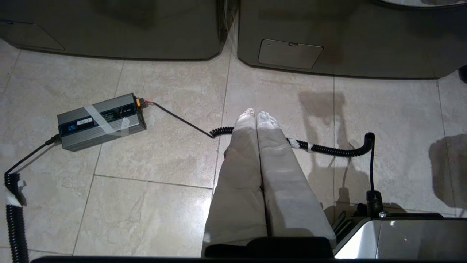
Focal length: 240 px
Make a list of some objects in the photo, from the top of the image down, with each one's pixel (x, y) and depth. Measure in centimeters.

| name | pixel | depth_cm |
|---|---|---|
| dark grey machine base | [147, 29] | 60.5 |
| dark grey machine base | [366, 38] | 56.6 |
| silver power inverter | [80, 128] | 64.7 |

